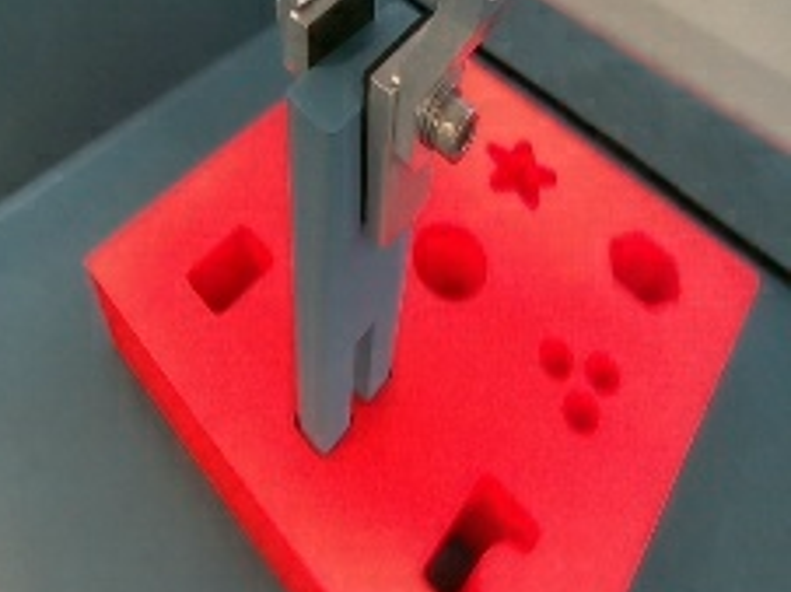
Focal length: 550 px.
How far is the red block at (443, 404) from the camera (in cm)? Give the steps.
Physical size ≈ 23.8 cm
Opposite edges: (257, 542), (691, 222)
Size in the image = sqrt((691 - 257)^2 + (542 - 222)^2) = 539 px
Depth = focal length * physical size / size in the image = 550 * 23.8 / 539 = 24.3 cm
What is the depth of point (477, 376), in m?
0.223
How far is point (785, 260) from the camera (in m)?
0.330
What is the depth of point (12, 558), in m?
0.227
